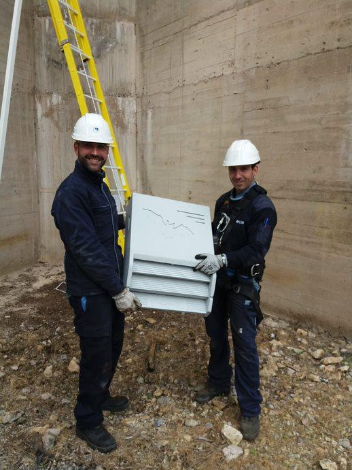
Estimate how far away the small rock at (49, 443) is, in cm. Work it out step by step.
Opposite edges: (48, 432), (48, 451)
Physical size ≈ 12.1 cm
Size in the image = 451 - 432 = 19 px
Focal length ≈ 330 px
Distance from the camera = focal length * physical size / size in the image = 330 * 12.1 / 19 = 210.2 cm
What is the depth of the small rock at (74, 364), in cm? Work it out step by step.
Opposite edges: (73, 356), (73, 373)
Physical size ≈ 13.9 cm
Size in the image = 373 - 356 = 17 px
Distance from the camera = focal length * physical size / size in the image = 330 * 13.9 / 17 = 269.8 cm
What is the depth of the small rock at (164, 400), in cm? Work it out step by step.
Opposite edges: (157, 400), (170, 400)
Physical size ≈ 9.7 cm
Size in the image = 170 - 157 = 13 px
Distance from the camera = focal length * physical size / size in the image = 330 * 9.7 / 13 = 246.2 cm
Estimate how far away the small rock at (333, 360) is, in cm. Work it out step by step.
Opposite edges: (320, 361), (342, 359)
Physical size ≈ 20.1 cm
Size in the image = sqrt((342 - 320)^2 + (361 - 359)^2) = 22 px
Distance from the camera = focal length * physical size / size in the image = 330 * 20.1 / 22 = 301.5 cm
